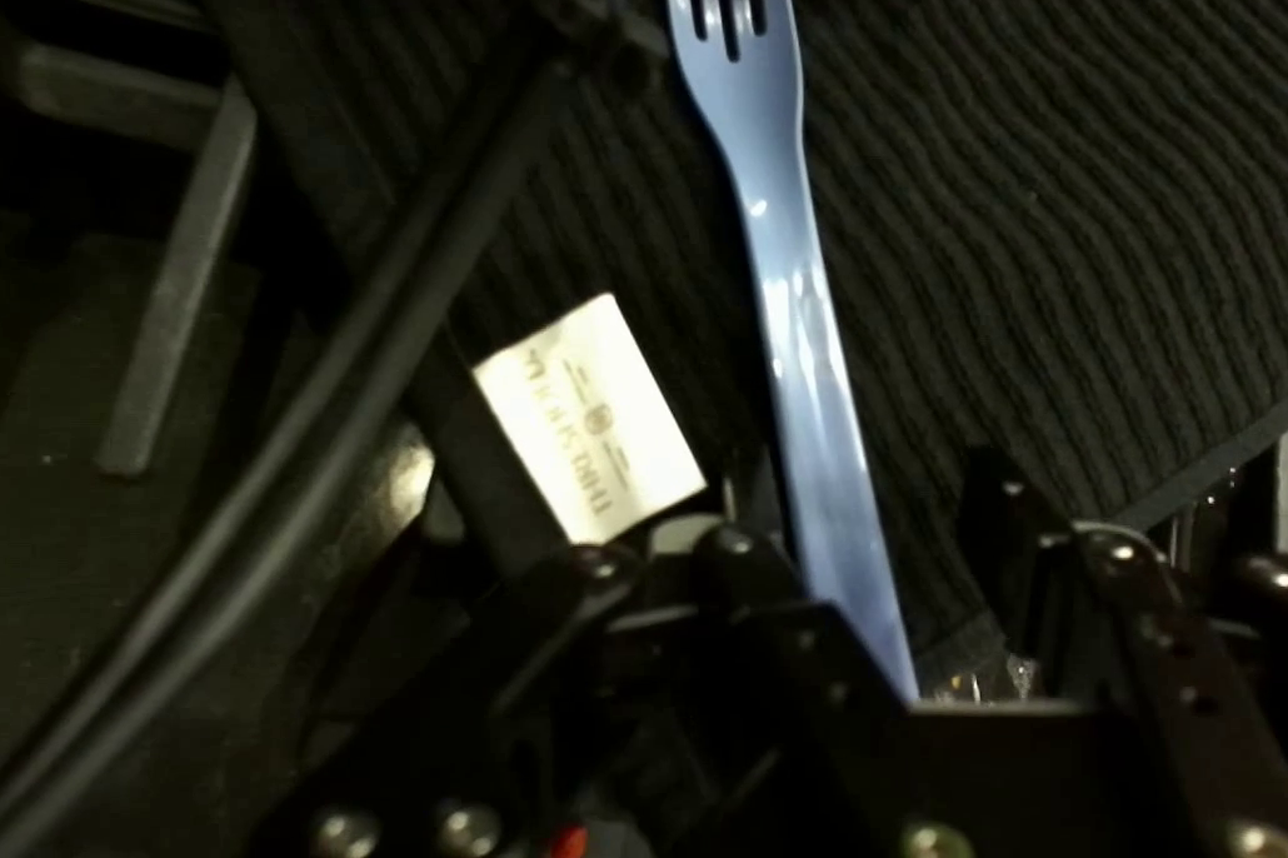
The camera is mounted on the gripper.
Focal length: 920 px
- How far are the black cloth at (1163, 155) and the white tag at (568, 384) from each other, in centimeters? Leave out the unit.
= 14.0
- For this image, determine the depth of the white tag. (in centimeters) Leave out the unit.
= 16.9
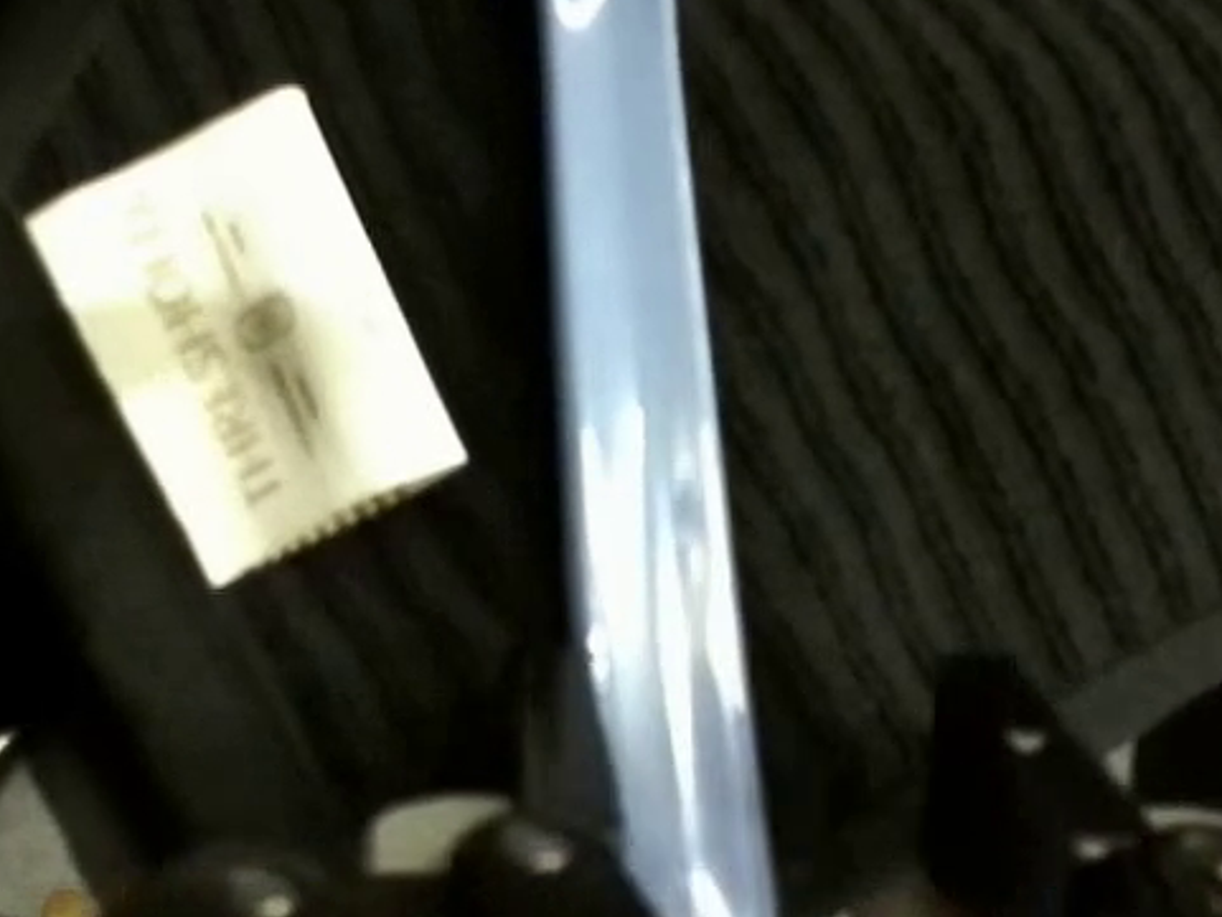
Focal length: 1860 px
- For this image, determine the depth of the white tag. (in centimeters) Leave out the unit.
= 17.9
